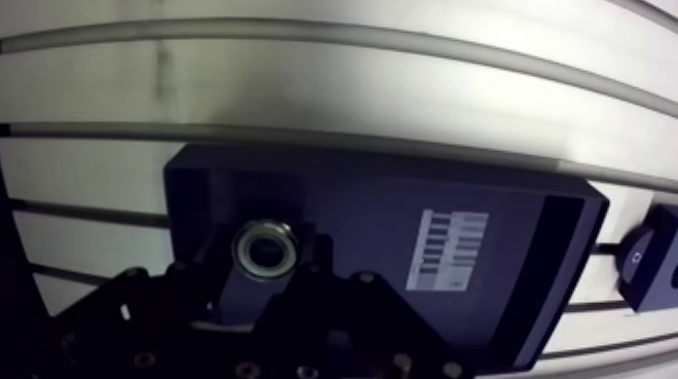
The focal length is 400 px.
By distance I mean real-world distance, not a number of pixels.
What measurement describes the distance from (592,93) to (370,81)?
11.9 centimetres

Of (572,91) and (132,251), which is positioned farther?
(132,251)

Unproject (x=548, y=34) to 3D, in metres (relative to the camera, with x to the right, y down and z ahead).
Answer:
(0.100, -0.075, 0.159)

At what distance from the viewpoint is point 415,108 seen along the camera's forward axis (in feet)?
0.57

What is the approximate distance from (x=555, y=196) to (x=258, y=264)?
15.3 centimetres

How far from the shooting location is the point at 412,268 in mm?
204

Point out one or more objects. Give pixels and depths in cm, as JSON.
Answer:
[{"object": "white printed label", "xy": [448, 251], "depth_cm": 20.0}, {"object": "housing", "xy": [652, 270], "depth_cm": 19.9}]

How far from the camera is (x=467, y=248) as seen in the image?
0.20 meters

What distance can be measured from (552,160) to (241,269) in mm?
169

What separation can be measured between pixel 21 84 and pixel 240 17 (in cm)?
13.3

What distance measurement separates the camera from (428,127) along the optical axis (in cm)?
17.9

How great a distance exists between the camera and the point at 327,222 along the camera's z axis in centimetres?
19.1

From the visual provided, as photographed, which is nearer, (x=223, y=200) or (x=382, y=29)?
(x=382, y=29)

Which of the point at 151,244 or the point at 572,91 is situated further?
the point at 151,244

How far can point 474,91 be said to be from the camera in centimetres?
17.2

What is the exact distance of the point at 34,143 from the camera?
174 millimetres

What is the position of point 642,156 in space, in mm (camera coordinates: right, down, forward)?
(184, -21, 186)

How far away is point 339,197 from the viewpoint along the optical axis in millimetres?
186
